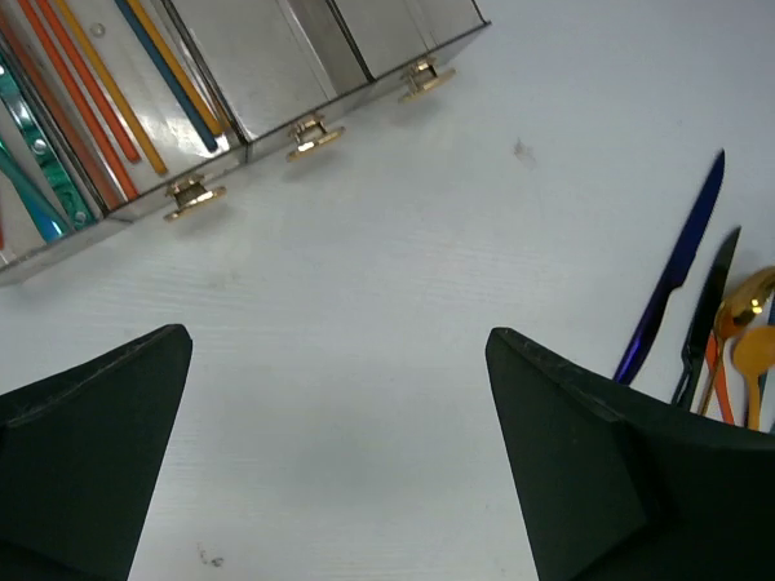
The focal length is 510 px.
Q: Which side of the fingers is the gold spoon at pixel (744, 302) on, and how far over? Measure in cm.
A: Roughly 30.5 cm right for the gold spoon at pixel (744, 302).
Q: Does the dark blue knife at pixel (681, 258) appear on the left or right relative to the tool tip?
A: Right, as far as I can tell.
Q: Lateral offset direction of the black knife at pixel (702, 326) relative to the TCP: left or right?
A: Right, judging by the image.
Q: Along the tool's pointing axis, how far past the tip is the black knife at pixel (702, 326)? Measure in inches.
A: The black knife at pixel (702, 326) is 5.7 in ahead.
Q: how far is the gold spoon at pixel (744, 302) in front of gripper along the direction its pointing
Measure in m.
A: Still 0.151 m.
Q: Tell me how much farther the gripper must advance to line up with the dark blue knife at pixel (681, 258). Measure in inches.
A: 7.2 in from the fingertips.
